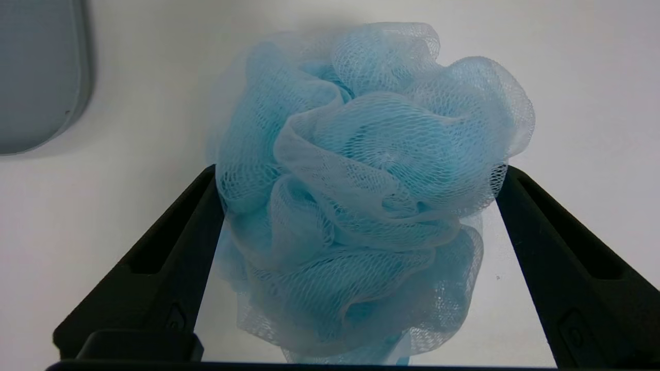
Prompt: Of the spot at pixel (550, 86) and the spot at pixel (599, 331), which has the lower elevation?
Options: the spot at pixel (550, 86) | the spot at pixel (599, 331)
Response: the spot at pixel (550, 86)

